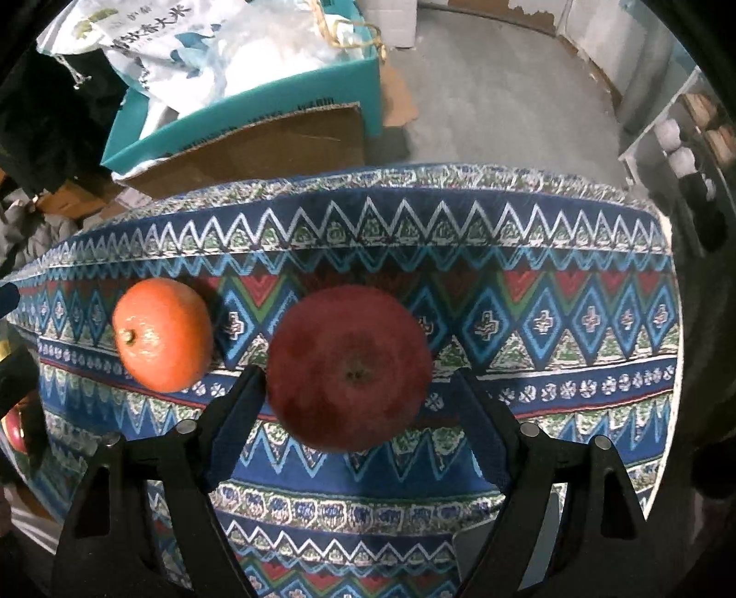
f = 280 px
If image x increased to the left instead, would the x of the red apple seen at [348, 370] minus the x of the orange seen at [162, 326] be positive or negative? negative
If the orange seen at [162, 326] slid into the red apple, which way would the red apple get knocked from the camera's view, right or left? right
